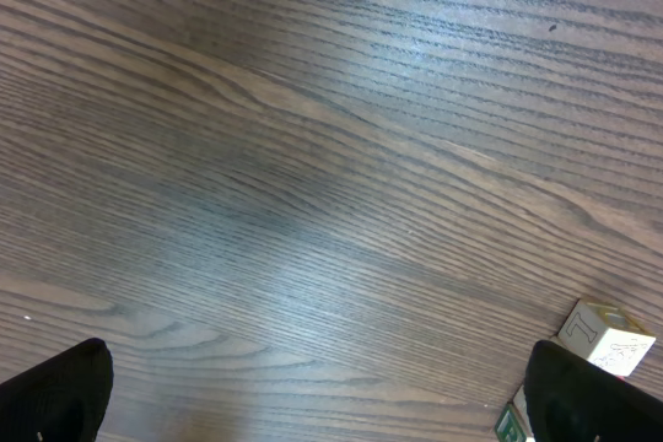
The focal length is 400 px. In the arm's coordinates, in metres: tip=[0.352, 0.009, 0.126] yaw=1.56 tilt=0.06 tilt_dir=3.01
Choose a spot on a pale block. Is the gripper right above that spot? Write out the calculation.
Pale block: at (605, 338)
Going straight down, the gripper lands at: (309, 188)
Gap right in the picture ≈ 0.170 m
Gap up in the picture ≈ -0.079 m
Picture right, in the arm's axes = (cos(yaw), sin(yaw)) = (cos(1.56), sin(1.56)) = (0.011, 1.000)
Picture up, in the arm's axes = (-sin(yaw), cos(yaw)) = (-1.000, 0.011)
Move = gap right × picture right + gap up × picture up = 0.170 × (0.011, 1.000) + (-0.079) × (-1.000, 0.011) = (0.081, 0.169) m
New position = tip + move = (0.352, 0.009) + (0.081, 0.169) = (0.433, 0.178) m
Distance to move = √(0.081² + 0.169²) = 0.187 m
Lined up (within 0.02 m)? 0.187 ≥ 0.02, so no
